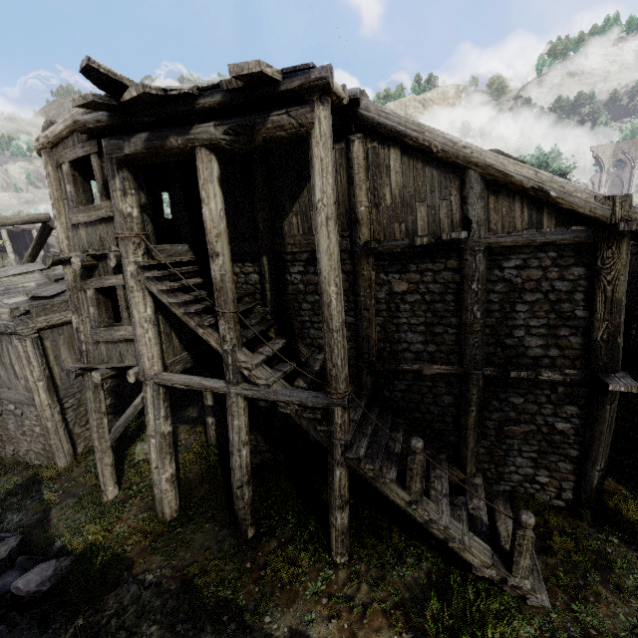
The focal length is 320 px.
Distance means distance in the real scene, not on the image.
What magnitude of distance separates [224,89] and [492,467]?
958 cm

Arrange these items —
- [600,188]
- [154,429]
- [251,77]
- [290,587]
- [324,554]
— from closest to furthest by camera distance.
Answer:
[251,77]
[290,587]
[324,554]
[154,429]
[600,188]

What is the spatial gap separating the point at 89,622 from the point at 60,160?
9.77m

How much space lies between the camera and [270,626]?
19.7 ft

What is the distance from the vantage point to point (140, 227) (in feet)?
23.0

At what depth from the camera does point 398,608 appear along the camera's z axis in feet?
19.7

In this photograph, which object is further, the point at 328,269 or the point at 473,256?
the point at 473,256

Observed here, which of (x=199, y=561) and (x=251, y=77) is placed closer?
(x=251, y=77)

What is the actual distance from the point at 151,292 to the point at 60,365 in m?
6.84

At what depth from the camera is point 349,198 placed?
7383 mm

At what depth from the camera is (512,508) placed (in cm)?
739

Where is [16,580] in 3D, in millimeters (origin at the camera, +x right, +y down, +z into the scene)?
(-6521, 5640, 6875)

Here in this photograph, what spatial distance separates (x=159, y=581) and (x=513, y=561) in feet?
24.0

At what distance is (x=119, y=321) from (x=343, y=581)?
8.62m

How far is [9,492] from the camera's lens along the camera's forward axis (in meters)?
10.1

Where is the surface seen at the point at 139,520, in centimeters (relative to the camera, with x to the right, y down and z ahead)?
(-478, 536, 847)

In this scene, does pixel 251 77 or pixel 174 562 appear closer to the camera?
pixel 251 77

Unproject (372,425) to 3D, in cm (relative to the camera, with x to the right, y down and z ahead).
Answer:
(119, 237, 712)

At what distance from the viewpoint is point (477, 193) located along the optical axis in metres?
6.47

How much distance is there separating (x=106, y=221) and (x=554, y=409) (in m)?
10.8

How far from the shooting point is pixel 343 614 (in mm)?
6043

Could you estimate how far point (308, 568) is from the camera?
6867 millimetres

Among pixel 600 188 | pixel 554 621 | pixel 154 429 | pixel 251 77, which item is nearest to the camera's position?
pixel 251 77
